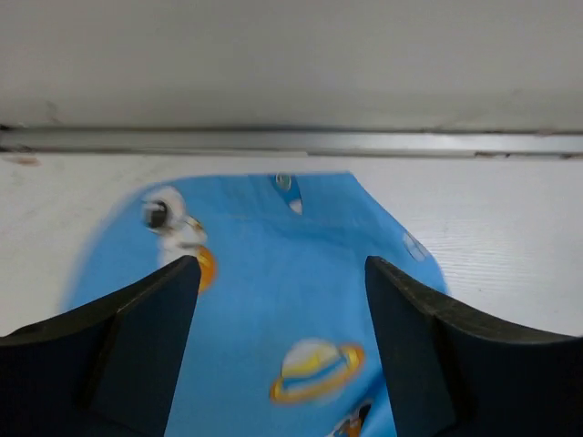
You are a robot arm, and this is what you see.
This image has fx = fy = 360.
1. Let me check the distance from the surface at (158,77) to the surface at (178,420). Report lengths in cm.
My estimate is 34.0 cm.
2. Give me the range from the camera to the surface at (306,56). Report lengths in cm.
29.6 cm, roughly.
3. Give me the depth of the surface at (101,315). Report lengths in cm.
About 8.4 cm.
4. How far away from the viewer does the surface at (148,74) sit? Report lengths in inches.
That's 12.8 in.
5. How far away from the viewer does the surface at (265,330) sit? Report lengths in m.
The surface at (265,330) sits about 0.376 m away.
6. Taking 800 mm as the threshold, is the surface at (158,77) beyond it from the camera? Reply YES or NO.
NO.
